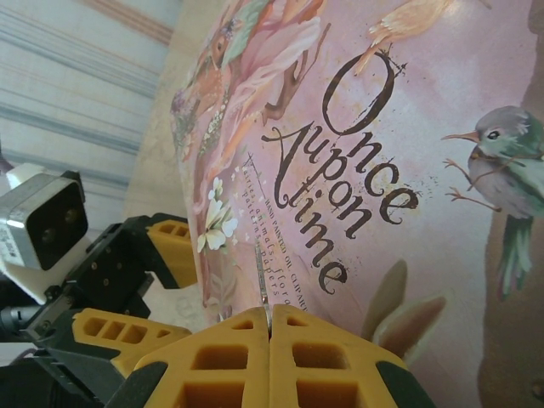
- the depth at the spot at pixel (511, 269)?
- 2.5 in
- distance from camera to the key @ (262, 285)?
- 4.7 in
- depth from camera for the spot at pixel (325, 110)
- 4.5 in
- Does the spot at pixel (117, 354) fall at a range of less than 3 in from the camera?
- No
